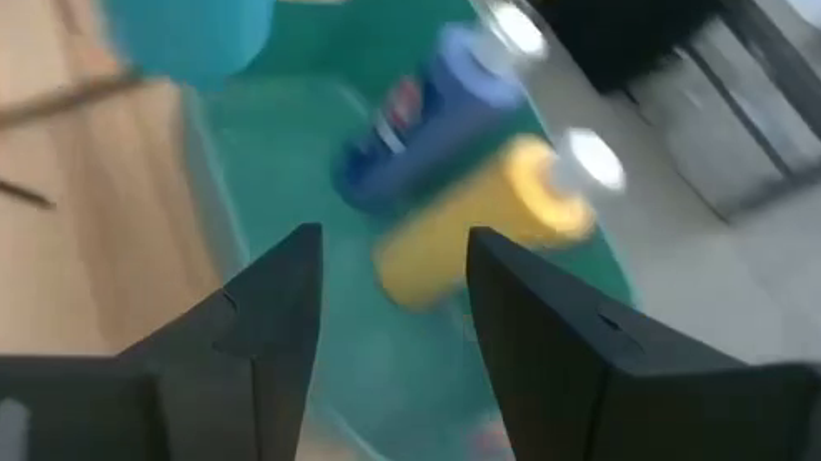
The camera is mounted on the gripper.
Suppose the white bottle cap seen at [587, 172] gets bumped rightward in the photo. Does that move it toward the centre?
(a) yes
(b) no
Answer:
b
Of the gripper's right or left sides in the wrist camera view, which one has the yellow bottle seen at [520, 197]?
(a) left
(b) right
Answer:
b
